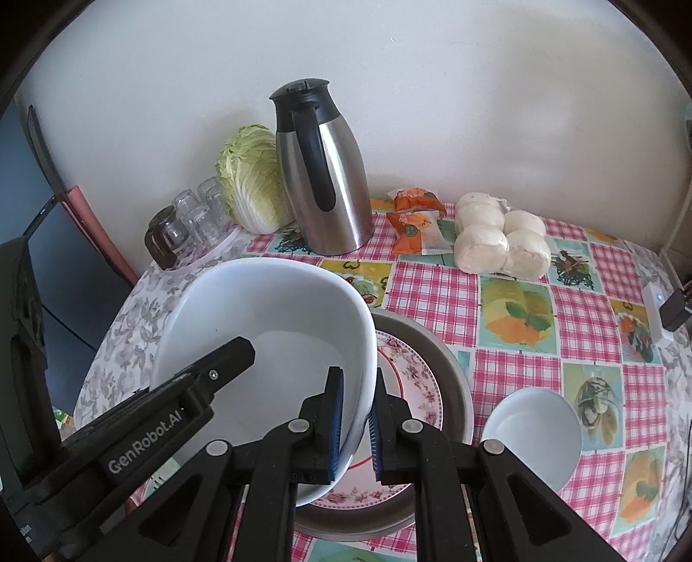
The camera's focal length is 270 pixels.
Prompt: How much farther than the pan at (x=454, y=381) is the checked cloth at (x=510, y=372) from the camera?
Response: 44 millimeters

Prompt: Does the camera see the floral plate at (x=415, y=388) at a greater distance than the napa cabbage at (x=250, y=177)? True or false?
Response: False

Prompt: How far is it from the surface at (x=351, y=493) over to the pan at (x=454, y=381)?
Response: 138 millimeters

Prompt: Distance between the smaller white bowl at (x=531, y=436) and the napa cabbage at (x=250, y=177) please
Response: 512 millimeters

Prompt: Please estimate how far the surface at (x=371, y=158) lies from the checked cloth at (x=510, y=372).
Response: 447 millimeters

Prompt: I need the depth offset of the steel thermos jug at (x=324, y=172) relative to the surface at (x=286, y=453), please.
Response: 207 millimeters

